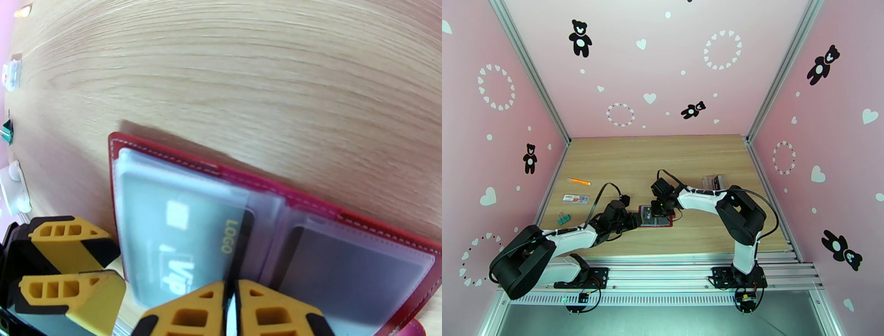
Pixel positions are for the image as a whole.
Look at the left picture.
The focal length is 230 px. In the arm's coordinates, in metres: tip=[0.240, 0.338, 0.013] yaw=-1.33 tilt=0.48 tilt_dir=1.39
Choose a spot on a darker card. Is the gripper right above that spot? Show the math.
Darker card: at (353, 265)
Going straight down, the gripper lands at: (241, 279)
Gap right in the image ~ 0.045 m
Gap up in the image ~ 0.019 m
Image right, in the arm's axes = (cos(yaw), sin(yaw)) = (cos(-1.33), sin(-1.33)) = (0.238, -0.971)
Image up, in the arm's axes = (-sin(yaw), cos(yaw)) = (0.971, 0.238)
Move = gap right * image right + gap up * image up = 0.045 * (0.238, -0.971) + 0.019 * (0.971, 0.238) = (0.029, -0.039) m
Goal = tip + move = (0.240, 0.338) + (0.029, -0.039) = (0.269, 0.299) m
Distance to move = sqrt(0.029**2 + (-0.039)**2) = 0.049 m
Lined up (within 0.02 m)? 0.049 >= 0.02, so no
